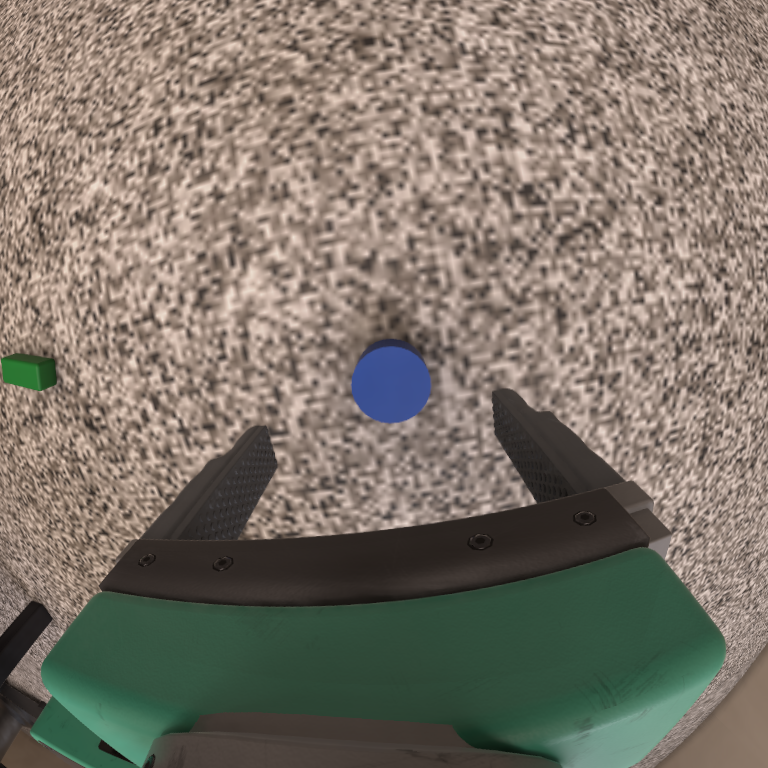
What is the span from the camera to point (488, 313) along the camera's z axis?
0.940 feet

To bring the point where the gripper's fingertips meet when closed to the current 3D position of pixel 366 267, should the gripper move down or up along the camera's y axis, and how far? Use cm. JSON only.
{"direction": "up", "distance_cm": 11.1}

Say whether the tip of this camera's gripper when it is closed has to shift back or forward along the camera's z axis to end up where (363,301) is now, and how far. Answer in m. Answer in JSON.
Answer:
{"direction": "forward", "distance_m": 0.102}

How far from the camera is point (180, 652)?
43mm

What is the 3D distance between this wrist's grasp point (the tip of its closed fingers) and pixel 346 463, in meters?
0.15

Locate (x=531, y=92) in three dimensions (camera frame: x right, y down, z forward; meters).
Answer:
(0.121, -0.239, 0.234)

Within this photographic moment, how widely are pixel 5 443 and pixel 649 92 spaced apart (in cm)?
85.2

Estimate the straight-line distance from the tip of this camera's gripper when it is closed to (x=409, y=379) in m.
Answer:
0.09

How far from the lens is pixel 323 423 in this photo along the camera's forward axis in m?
0.31

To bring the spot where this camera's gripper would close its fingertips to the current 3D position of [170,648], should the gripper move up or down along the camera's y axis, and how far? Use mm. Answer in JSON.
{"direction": "down", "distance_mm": 19}

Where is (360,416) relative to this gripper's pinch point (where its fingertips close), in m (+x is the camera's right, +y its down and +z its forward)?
(-0.017, 0.004, 0.127)

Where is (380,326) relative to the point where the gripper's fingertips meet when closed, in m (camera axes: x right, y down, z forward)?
(-0.001, -0.067, 0.107)

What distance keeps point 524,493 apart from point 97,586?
58.8 centimetres

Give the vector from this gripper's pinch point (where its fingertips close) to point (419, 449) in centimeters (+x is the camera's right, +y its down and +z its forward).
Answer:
(3.2, 3.2, 13.4)

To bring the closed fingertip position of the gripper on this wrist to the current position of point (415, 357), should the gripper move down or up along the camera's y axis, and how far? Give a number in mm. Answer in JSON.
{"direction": "up", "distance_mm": 41}

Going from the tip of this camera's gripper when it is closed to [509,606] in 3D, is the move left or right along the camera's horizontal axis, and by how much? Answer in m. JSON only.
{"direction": "right", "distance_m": 0.020}

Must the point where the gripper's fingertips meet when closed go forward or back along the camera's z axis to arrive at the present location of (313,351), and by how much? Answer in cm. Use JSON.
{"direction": "forward", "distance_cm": 11.3}

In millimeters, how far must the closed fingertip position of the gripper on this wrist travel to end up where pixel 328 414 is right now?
134

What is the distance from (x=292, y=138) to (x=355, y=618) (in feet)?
1.02

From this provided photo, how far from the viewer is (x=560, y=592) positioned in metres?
0.05
